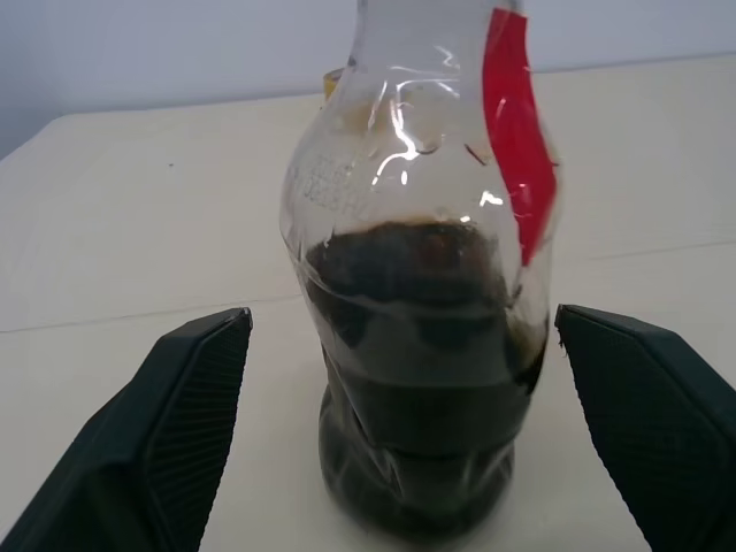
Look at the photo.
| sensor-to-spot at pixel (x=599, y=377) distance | 8.4cm |
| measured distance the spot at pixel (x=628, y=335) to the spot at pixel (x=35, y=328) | 26.1cm |
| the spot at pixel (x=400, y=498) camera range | 11.4cm |
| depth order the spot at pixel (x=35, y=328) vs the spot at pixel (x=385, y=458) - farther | the spot at pixel (x=35, y=328) |
